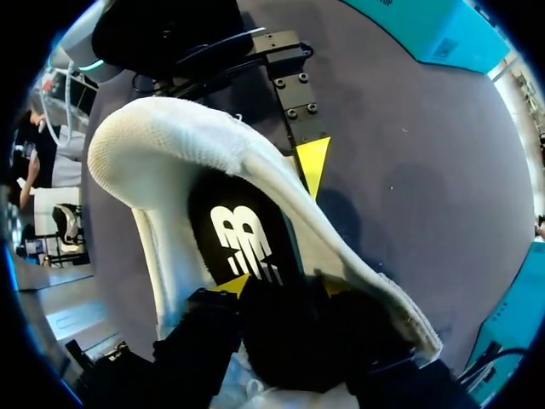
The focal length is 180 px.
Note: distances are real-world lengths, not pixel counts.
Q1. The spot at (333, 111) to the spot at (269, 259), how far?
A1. 129 mm

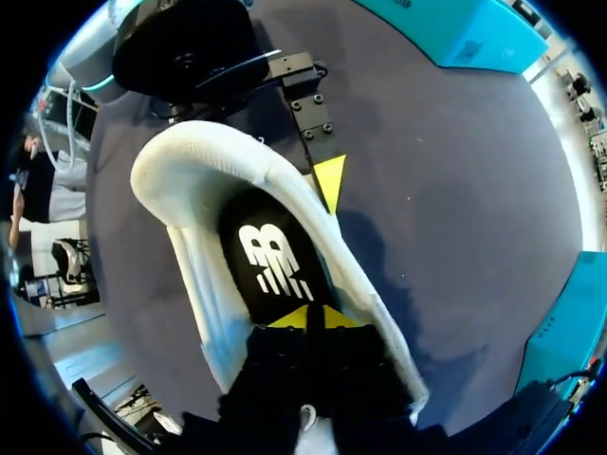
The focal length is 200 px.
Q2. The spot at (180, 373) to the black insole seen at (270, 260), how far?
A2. 240 mm

